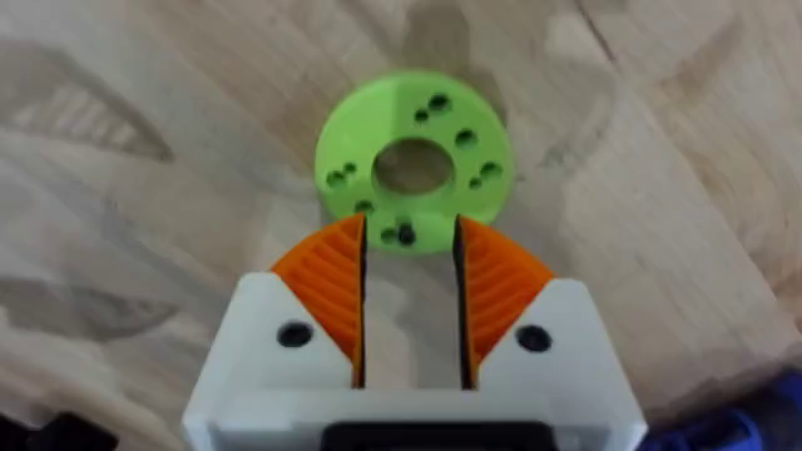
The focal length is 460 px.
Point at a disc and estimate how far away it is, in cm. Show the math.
Pixel: (365, 139)
Edges: (315, 162), (511, 162)
Size in the image = 511 − 315 = 196 px
Actual size ≈ 8.9 cm
Distance = focal length × actual size / size in the image = 460 × 8.9 / 196 = 20.9 cm
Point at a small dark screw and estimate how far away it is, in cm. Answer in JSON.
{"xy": [404, 234], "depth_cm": 22.1}
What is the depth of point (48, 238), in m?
0.250
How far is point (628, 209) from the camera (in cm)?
24.4
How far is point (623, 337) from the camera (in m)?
0.287
